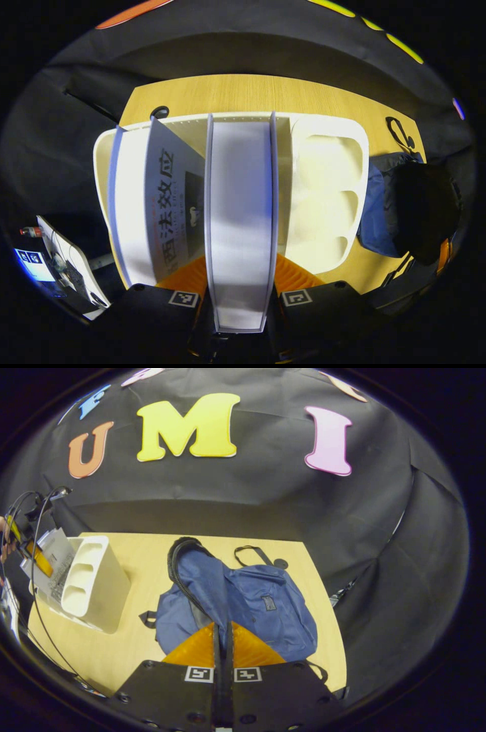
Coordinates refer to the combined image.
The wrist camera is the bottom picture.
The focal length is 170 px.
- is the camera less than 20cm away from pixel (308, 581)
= No
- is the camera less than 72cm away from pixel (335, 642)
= Yes
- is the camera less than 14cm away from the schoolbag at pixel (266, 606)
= No
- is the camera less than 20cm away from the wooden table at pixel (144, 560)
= No
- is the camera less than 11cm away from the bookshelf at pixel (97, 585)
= No
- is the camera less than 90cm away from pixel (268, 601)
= Yes
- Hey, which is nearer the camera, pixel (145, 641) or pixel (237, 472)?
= pixel (145, 641)
